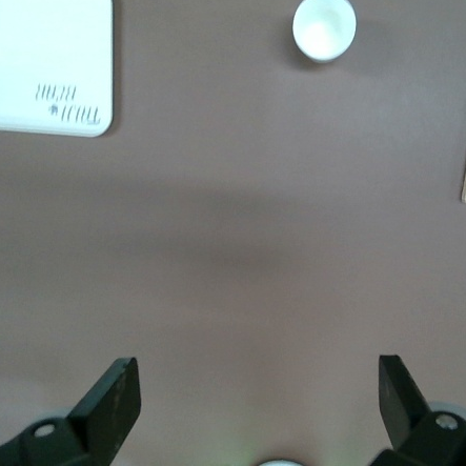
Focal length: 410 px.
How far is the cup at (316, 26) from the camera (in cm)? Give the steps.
Actual span ~ 7.8 cm
Opposite edges: (292, 26), (356, 26)
Apparent span = 356 - 292 = 64 px
Distance from the camera = focal length * actual span / apparent span = 410 * 7.8 / 64 = 50.0 cm
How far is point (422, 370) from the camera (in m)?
0.65
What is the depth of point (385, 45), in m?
0.57
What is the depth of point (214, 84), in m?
0.59
